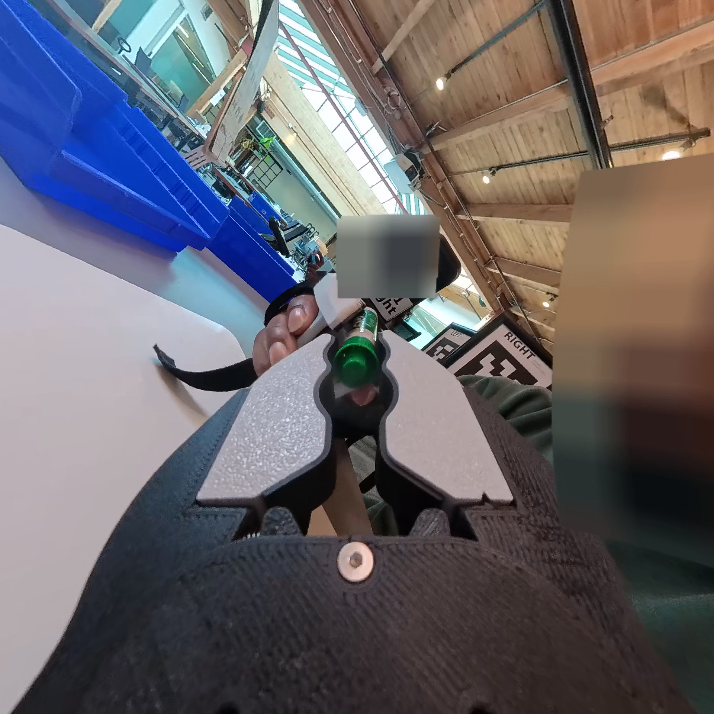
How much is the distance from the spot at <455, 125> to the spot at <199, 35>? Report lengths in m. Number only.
4.5
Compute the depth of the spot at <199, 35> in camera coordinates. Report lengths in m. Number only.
4.9
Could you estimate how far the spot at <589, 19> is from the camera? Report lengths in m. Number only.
2.1
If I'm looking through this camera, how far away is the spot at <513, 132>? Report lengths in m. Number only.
3.5
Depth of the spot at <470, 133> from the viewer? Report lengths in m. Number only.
3.6
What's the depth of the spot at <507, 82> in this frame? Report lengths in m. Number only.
3.0
